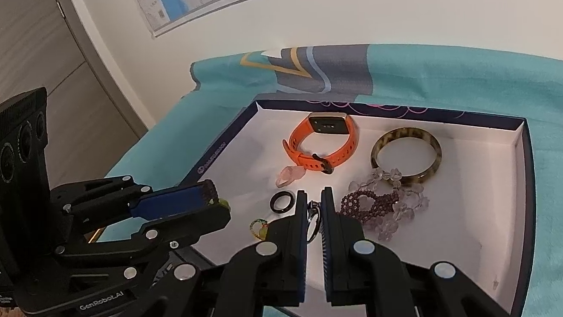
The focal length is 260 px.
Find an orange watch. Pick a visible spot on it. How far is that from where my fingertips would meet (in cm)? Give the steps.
Where the fingertips would meet: pixel (313, 205), depth ≈ 12.9 cm
Orange watch: pixel (321, 122), depth ≈ 26.2 cm
Ahead = object depth - fingertip depth = 26.2 - 12.9 = 13.3 cm
Right of the fingertips ≈ 0.8 cm
Down from the fingertips ≈ -4.8 cm
Straight-line distance = √(ahead² + right² + down²) = √(13.3² + 0.8² + (-4.8)²) = 14.2 cm
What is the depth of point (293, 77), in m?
0.397
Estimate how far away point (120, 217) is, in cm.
13.8
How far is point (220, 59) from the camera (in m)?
0.483
